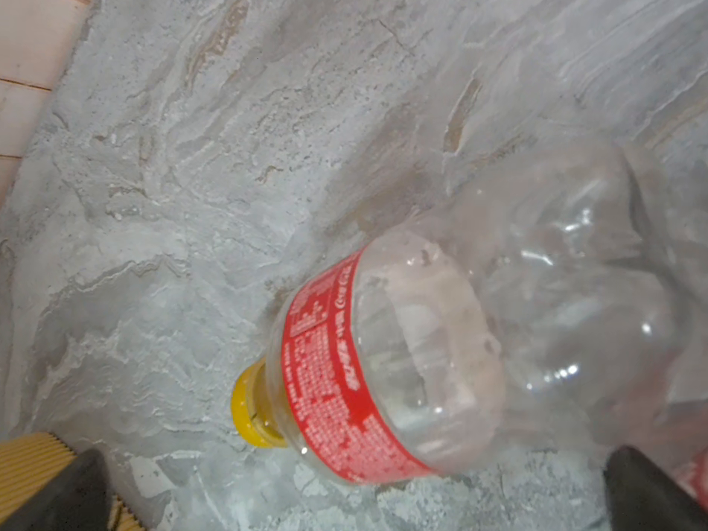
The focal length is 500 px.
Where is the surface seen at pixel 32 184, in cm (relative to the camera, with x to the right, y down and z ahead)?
(-22.1, -5.4, 34.2)

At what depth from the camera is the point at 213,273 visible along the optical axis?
0.243 metres

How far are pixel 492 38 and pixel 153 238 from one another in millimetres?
197

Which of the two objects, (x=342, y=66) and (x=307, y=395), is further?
(x=342, y=66)

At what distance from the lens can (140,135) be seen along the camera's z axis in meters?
0.268

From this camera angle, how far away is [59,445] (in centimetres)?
32.9

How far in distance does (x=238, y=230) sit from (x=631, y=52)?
169 mm

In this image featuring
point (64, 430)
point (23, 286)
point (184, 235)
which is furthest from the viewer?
point (23, 286)

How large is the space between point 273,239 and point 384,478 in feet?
0.352

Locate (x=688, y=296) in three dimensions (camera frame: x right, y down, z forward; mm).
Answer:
(90, 7, 134)

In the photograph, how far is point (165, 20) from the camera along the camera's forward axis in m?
0.249

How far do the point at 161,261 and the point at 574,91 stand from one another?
211 millimetres

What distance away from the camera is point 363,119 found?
0.613 feet

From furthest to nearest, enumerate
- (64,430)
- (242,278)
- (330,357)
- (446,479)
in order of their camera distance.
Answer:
(64,430) > (242,278) > (446,479) > (330,357)

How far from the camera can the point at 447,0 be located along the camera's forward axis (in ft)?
0.535

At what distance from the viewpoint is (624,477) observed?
0.310 feet

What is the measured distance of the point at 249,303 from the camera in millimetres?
230

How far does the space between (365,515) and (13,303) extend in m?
0.302

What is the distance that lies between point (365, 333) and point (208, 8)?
0.596 feet

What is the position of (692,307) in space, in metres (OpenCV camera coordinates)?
(0.090, 0.010, 0.134)

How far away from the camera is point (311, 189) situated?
8.03 inches

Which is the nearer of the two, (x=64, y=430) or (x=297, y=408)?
(x=297, y=408)
